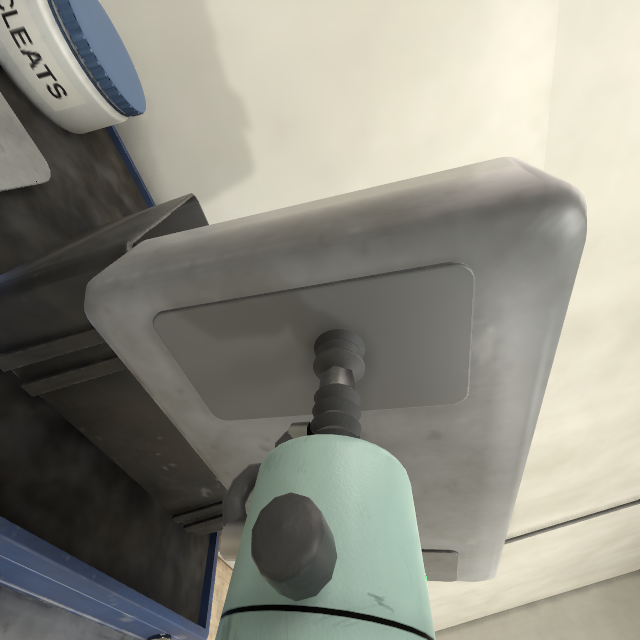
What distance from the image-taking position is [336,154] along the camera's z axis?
0.506 meters

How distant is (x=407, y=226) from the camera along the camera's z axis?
0.324 ft

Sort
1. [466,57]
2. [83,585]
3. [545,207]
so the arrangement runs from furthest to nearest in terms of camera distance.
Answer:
[466,57], [83,585], [545,207]

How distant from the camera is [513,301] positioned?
0.105 m

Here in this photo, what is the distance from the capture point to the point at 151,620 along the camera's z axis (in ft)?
0.861

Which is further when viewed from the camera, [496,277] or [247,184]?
[247,184]

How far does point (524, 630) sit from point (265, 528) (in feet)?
12.019

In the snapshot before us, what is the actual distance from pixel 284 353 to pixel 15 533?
0.678 ft

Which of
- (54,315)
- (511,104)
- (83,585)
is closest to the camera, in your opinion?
(54,315)

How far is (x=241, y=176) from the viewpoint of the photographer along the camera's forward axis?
50.1 centimetres

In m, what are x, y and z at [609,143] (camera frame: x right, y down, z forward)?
(0.563, -0.343, 0.571)

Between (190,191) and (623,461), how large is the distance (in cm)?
197.2

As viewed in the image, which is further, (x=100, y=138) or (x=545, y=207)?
(x=100, y=138)

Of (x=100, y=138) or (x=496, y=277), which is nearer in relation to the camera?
(x=496, y=277)

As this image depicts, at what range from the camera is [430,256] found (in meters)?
0.098

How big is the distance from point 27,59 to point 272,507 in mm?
441

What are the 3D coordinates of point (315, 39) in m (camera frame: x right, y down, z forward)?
(-0.007, -0.407, 0.426)

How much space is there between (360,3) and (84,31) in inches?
14.06

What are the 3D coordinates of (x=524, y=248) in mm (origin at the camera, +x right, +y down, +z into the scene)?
(65, -23, 94)

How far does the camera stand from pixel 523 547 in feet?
5.559

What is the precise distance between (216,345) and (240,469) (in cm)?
10.9

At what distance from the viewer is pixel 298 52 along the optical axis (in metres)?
0.430

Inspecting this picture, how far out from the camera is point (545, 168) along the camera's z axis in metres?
0.577
